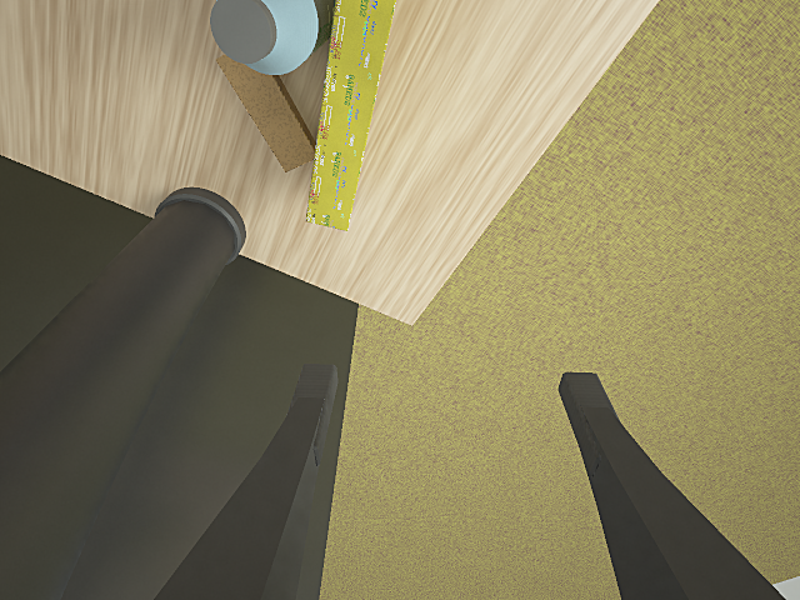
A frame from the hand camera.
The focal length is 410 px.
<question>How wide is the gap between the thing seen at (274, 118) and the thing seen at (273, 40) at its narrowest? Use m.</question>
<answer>0.015 meters</answer>
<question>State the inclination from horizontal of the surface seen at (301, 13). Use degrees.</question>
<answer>64°</answer>
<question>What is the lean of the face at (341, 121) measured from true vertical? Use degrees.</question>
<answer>90°</answer>
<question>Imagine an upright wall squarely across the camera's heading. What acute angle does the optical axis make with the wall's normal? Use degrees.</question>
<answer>52°</answer>
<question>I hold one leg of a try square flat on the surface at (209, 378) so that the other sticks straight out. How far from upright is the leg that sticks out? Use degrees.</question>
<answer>90°</answer>
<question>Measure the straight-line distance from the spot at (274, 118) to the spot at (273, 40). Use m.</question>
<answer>0.163 meters</answer>
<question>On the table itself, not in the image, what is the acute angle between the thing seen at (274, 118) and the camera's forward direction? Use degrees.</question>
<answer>24°</answer>
